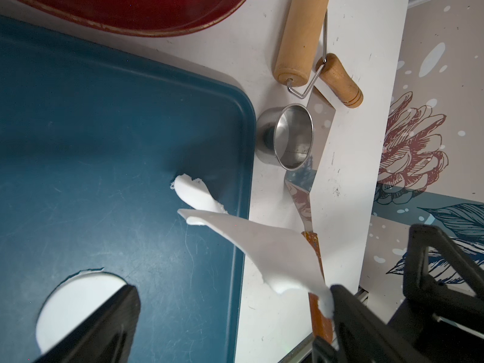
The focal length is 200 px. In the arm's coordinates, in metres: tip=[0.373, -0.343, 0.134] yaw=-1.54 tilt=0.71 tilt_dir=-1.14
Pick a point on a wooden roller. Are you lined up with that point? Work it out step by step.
Wooden roller: pixel (334, 76)
Spot straight below the gripper: (157, 217)
Error right in the picture: about 0.230 m
Error up in the picture: about 0.134 m
Picture right, in the arm's axes = (cos(yaw), sin(yaw)) = (cos(-1.54), sin(-1.54)) = (0.031, -1.000)
Picture up, in the arm's axes = (-sin(yaw), cos(yaw)) = (1.000, 0.031)
Move = error right * picture right + error up * picture up = 0.230 * (0.031, -1.000) + 0.134 * (1.000, 0.031) = (0.141, -0.226) m
New position = tip + move = (0.373, -0.343) + (0.141, -0.226) = (0.514, -0.569) m
Length of the move = sqrt(0.141^2 + (-0.226)^2) = 0.266 m
Lined up (within 0.02 m)? 0.266 >= 0.02, so no
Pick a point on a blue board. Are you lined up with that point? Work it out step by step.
Blue board: pixel (80, 124)
Spot straight below the gripper: (157, 217)
Error right in the picture: about -0.045 m
Error up in the picture: about 0.074 m
Picture right, in the arm's axes = (cos(yaw), sin(yaw)) = (cos(-1.54), sin(-1.54)) = (0.031, -1.000)
Picture up, in the arm's axes = (-sin(yaw), cos(yaw)) = (1.000, 0.031)
Move = error right * picture right + error up * picture up = -0.045 * (0.031, -1.000) + 0.074 * (1.000, 0.031) = (0.073, 0.047) m
New position = tip + move = (0.373, -0.343) + (0.073, 0.047) = (0.446, -0.296) m
Length of the move = sqrt(0.073^2 + 0.047^2) = 0.087 m
Lined up (within 0.02 m)? 0.087 >= 0.02, so no
